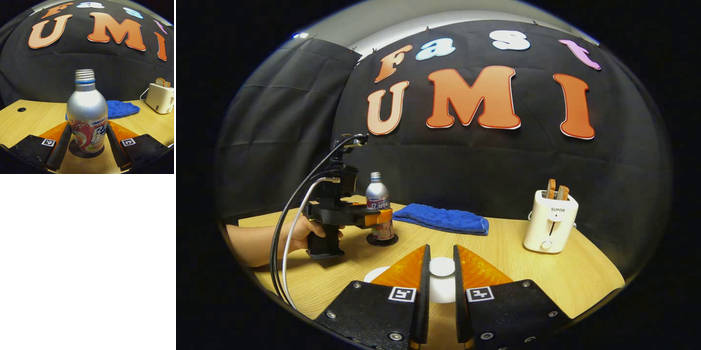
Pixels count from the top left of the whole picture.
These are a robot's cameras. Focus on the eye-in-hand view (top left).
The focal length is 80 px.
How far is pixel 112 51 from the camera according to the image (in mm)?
333

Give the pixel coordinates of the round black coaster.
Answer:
[75, 151]

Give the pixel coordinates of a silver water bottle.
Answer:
(87, 113)

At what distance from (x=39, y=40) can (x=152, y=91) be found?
0.745 meters

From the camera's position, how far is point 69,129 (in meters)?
0.103

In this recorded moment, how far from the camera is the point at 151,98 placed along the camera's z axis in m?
0.354

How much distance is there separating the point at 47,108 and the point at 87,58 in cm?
34.4

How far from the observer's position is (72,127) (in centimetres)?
9.7

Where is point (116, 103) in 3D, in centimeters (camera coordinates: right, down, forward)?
(15.6, 9.5, 37.6)

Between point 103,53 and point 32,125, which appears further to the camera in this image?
point 103,53

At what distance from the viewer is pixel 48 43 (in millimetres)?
304

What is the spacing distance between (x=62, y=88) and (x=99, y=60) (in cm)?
24.5

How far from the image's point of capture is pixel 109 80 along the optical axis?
1.271 ft

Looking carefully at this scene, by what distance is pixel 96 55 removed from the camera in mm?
341

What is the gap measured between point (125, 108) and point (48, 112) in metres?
0.353

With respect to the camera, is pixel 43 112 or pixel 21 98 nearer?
pixel 43 112

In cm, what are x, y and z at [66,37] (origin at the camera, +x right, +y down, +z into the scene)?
(-10.3, -28.7, 30.4)

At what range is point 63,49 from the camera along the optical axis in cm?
32.3

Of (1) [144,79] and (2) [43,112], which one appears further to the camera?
(1) [144,79]
